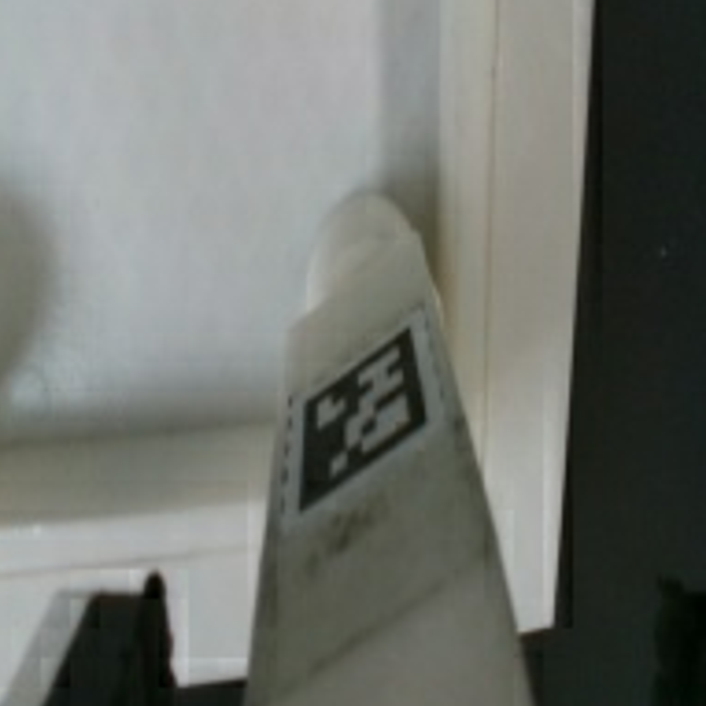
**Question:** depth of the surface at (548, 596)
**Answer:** 0.152 m

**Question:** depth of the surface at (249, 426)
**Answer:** 0.165 m

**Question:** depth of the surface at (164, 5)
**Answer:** 0.145 m

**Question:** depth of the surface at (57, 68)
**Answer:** 0.146 m

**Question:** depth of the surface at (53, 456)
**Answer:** 0.160 m

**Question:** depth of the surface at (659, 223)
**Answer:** 0.164 m

